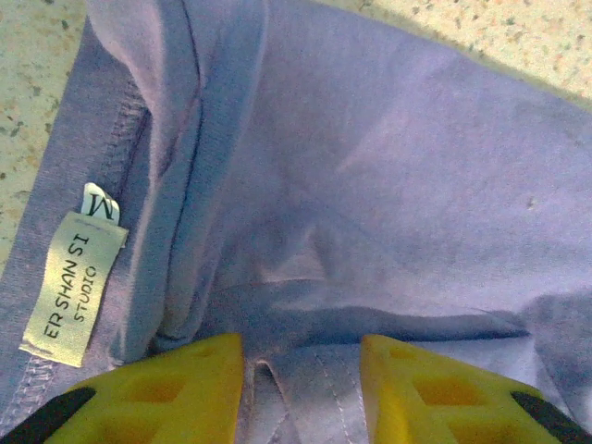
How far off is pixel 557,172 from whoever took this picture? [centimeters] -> About 12.5 centimeters.
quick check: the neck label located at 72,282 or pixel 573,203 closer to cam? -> The neck label located at 72,282.
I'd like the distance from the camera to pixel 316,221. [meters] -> About 0.103 meters.
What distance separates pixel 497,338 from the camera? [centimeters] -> About 12.3 centimeters.
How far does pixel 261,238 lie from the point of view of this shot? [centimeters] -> About 9.9 centimeters.
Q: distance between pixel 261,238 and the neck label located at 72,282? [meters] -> About 0.052 meters.
